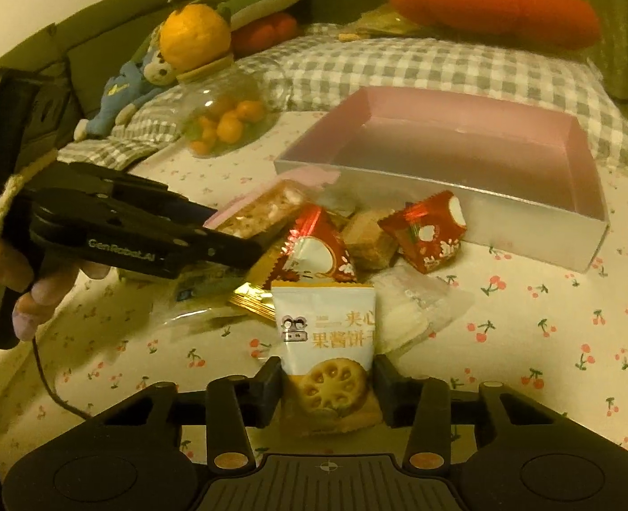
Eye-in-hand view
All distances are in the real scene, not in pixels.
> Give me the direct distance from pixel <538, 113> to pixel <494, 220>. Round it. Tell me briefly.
Close to 20 cm.
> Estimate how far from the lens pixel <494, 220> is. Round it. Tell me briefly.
I'd say 19 cm.
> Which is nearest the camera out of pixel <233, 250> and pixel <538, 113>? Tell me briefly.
Pixel <233, 250> sits closer.
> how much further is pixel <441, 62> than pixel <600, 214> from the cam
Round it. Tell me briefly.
Just about 19 cm.
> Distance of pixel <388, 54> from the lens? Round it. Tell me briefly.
The depth is 40 cm.
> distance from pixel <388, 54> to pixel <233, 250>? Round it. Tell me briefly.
It's about 38 cm.
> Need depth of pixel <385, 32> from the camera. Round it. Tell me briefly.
Estimated at 48 cm.
